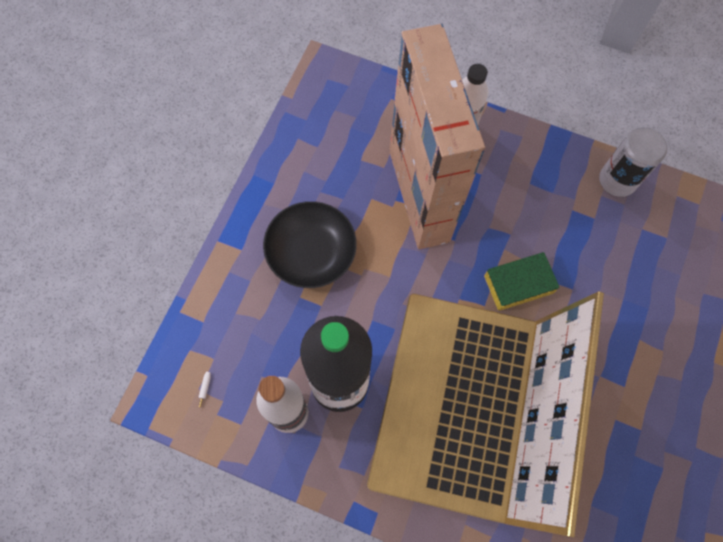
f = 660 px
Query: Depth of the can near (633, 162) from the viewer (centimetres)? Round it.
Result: 103 centimetres.
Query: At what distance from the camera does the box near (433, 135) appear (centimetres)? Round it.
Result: 82 centimetres.
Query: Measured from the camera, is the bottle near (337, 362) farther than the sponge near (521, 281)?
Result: No.
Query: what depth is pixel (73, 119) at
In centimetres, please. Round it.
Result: 216 centimetres.
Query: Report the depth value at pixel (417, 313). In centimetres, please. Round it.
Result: 105 centimetres.
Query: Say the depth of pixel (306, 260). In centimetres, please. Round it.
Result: 109 centimetres.
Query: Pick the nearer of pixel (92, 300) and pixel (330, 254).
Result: Pixel (330, 254).
